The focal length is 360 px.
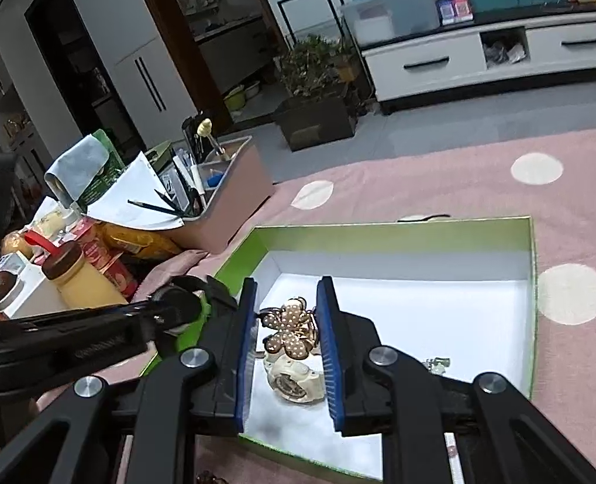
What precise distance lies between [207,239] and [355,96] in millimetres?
1597

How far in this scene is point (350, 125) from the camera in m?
1.721

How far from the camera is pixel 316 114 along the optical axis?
172.7 cm

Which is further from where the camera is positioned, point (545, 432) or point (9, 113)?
point (9, 113)

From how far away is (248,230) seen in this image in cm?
53.7

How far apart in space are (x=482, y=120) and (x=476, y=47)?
36.9 centimetres

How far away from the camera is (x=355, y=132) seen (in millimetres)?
1787

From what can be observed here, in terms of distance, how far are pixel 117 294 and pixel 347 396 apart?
44.4 centimetres

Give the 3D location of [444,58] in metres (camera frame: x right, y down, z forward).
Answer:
(0.715, -0.856, 1.460)

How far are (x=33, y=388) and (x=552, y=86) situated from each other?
2025mm

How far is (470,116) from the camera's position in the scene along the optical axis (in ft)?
4.800

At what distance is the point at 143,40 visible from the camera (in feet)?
7.481

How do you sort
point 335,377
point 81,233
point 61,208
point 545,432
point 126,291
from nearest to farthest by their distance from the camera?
point 545,432
point 335,377
point 81,233
point 126,291
point 61,208

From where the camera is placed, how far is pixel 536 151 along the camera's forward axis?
39.9cm

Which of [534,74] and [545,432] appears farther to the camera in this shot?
[534,74]

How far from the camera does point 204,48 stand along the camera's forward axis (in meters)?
2.761

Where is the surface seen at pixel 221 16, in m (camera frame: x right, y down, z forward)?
(-0.898, -2.605, 3.540)
